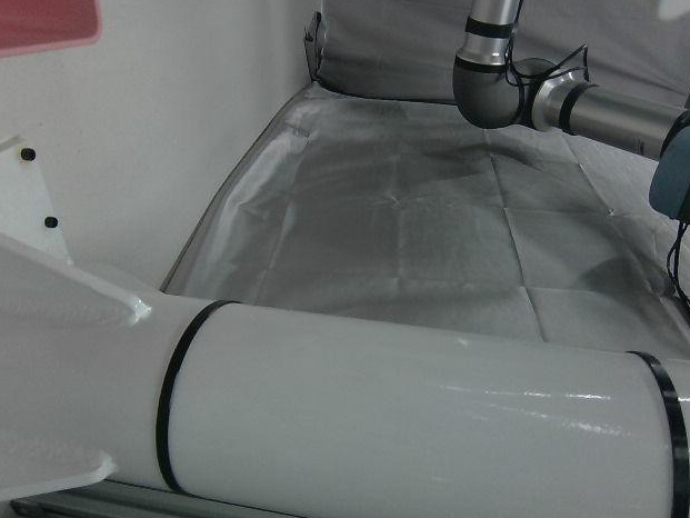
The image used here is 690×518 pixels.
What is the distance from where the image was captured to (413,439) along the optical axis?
270 millimetres

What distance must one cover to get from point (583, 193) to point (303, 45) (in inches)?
27.66

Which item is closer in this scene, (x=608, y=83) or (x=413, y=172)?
(x=413, y=172)

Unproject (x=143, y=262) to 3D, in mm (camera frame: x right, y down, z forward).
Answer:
(-241, 5, 616)

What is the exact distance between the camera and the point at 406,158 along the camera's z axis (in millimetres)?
1016

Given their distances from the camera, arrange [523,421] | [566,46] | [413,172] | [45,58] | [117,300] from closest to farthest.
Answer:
[523,421] → [117,300] → [45,58] → [413,172] → [566,46]

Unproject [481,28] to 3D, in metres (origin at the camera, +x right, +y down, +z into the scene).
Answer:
(0.223, -0.376, 0.835)

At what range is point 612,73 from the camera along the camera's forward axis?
1.255m

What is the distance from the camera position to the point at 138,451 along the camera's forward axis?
28.3cm

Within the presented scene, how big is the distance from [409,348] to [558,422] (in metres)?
0.088

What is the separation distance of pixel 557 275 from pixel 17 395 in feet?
2.154

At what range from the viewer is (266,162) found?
918 millimetres

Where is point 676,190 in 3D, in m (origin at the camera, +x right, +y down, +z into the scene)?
(0.416, -0.086, 0.638)

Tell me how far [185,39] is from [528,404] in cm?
59.7

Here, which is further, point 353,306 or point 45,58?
point 353,306

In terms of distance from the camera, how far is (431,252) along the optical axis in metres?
0.766

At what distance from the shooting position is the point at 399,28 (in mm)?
1310

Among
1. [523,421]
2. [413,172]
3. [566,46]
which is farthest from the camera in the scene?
[566,46]

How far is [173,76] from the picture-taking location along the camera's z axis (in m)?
0.632

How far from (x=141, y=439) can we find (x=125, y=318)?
0.070 m

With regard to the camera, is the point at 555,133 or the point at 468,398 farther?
the point at 555,133

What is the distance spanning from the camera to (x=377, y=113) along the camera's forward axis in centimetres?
120.0

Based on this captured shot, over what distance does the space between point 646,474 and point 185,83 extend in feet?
2.088
